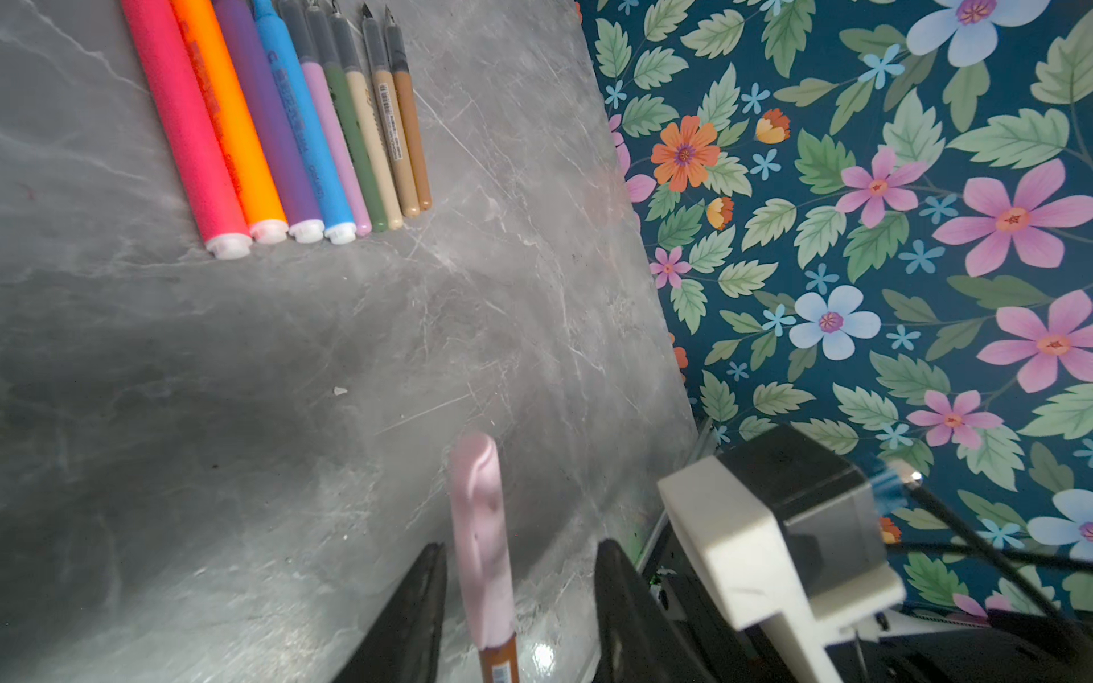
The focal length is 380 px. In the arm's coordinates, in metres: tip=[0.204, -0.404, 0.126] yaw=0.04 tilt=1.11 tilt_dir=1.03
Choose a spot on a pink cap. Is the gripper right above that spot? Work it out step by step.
Pink cap: pixel (482, 543)
Spot straight below the gripper: (320, 543)
Gap right in the picture ≈ -0.014 m (measured in the arm's xy plane; from this camera angle, the point appears right of the landing spot)
Gap up in the picture ≈ 0.006 m
Picture right, in the arm's axes = (cos(yaw), sin(yaw)) = (cos(0.04), sin(0.04)) = (0.999, 0.040)
Picture up, in the arm's axes = (-sin(yaw), cos(yaw)) = (-0.040, 0.999)
Move = gap right · picture right + gap up · picture up = -0.014 · (0.999, 0.040) + 0.006 · (-0.040, 0.999) = (-0.014, 0.005) m
Target = tip + move = (0.204, -0.404) + (-0.014, 0.005) = (0.190, -0.399) m
Distance to move = √((-0.014)² + 0.005²) = 0.015 m
Lined up (within 0.02 m)? 0.015 < 0.02, so yes
